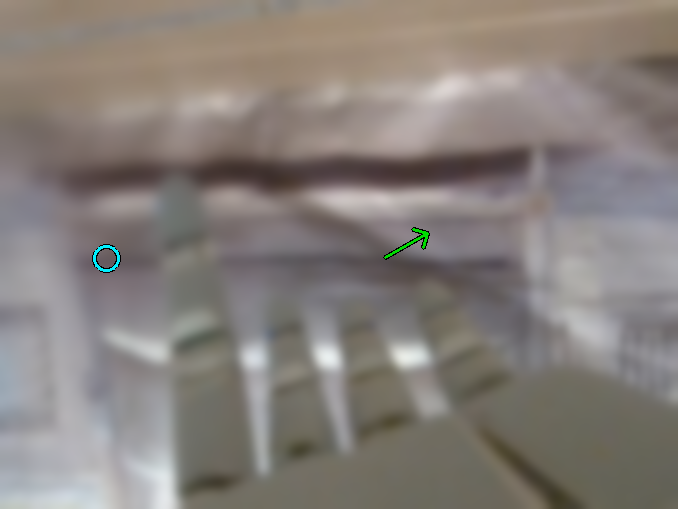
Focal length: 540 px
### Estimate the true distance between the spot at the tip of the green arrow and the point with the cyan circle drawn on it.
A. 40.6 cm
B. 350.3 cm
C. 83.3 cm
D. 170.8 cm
A

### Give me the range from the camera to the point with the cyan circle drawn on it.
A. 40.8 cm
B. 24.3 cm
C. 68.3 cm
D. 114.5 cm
C

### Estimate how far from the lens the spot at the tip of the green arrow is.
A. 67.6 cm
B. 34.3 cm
A

